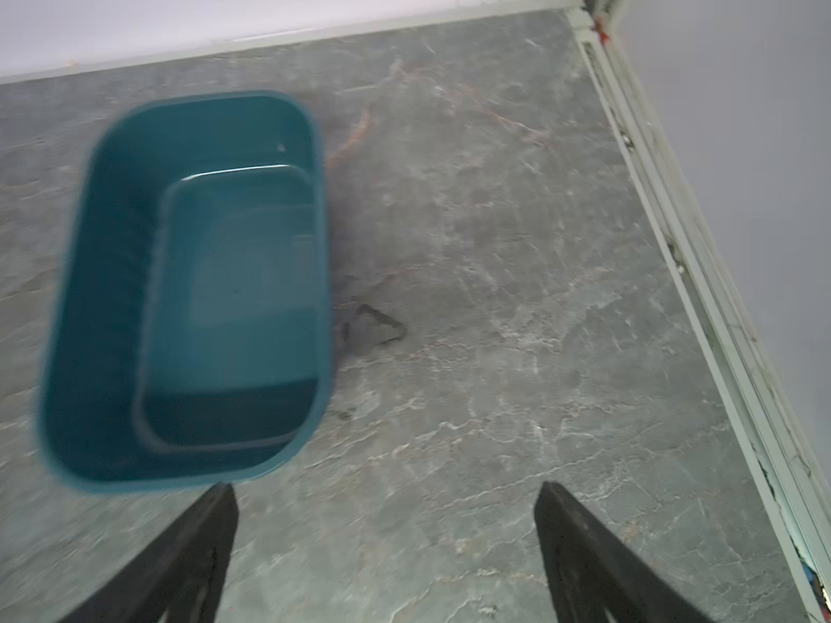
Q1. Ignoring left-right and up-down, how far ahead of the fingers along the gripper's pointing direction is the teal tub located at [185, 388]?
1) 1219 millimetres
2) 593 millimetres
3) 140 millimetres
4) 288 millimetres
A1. 3

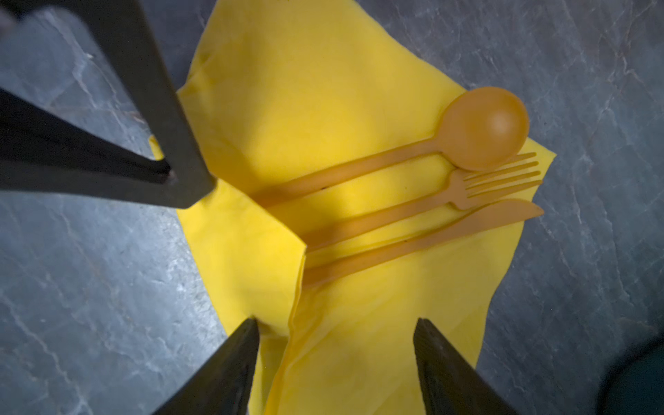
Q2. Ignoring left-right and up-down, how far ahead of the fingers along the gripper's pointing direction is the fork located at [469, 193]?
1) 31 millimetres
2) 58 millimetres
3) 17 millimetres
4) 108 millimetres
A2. 2

